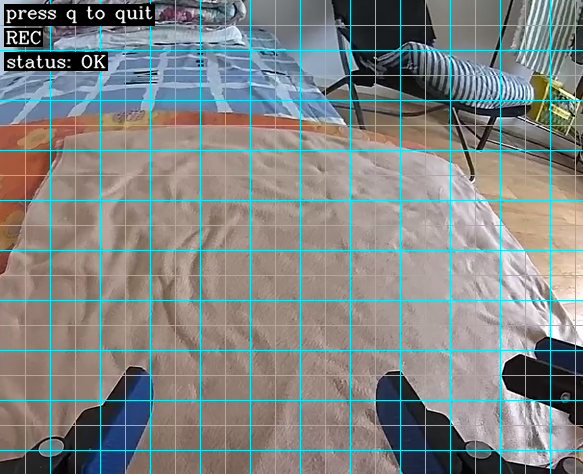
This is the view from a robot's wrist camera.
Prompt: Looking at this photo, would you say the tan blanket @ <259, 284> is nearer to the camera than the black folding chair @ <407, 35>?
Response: Yes.

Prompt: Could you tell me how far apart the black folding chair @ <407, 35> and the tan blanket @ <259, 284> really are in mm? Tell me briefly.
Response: The distance from the black folding chair @ <407, 35> to the tan blanket @ <259, 284> is 1552 mm.

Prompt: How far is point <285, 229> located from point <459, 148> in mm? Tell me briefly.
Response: A straight line from point <285, 229> to point <459, 148> would be 1551 mm long.

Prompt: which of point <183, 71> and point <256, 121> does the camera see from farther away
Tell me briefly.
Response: Of point <183, 71> and point <256, 121>, the more remote from the camera is point <183, 71>.

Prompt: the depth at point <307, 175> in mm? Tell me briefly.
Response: Point <307, 175> is at a depth of 468 mm.

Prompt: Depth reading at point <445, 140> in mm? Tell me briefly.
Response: Relative to the camera, point <445, 140> sits at a depth of 1664 mm.

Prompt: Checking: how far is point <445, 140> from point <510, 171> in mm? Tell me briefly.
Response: The distance of point <445, 140> from point <510, 171> is about 379 mm.

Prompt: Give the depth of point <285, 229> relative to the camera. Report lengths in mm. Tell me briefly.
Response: The z-distance from the camera to point <285, 229> is 379 mm.

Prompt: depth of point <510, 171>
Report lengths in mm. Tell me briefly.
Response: Measured from the camera, point <510, 171> is 1600 mm away.

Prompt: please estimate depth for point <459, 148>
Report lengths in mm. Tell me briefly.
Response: Point <459, 148> is at a depth of 1618 mm.

